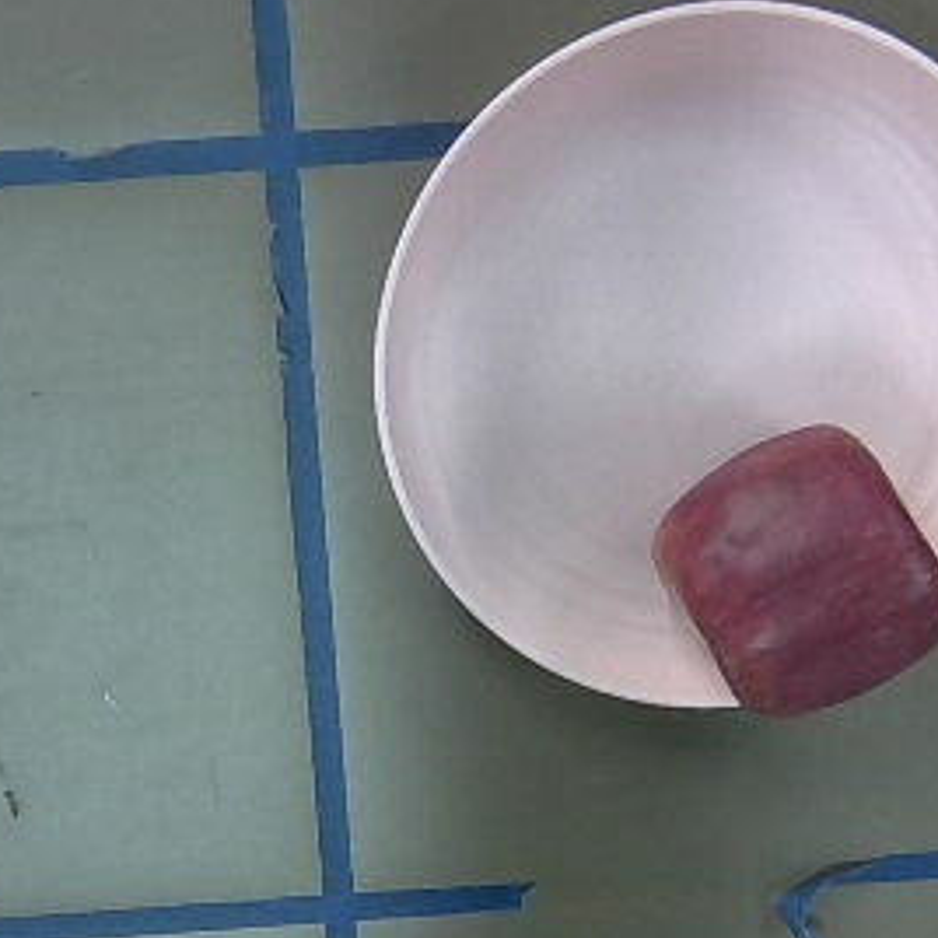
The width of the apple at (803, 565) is 6.3 cm.
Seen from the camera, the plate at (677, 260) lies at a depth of 47.4 cm.
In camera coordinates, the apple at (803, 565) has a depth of 42.8 cm.
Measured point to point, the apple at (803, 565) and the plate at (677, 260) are 10.4 cm apart.
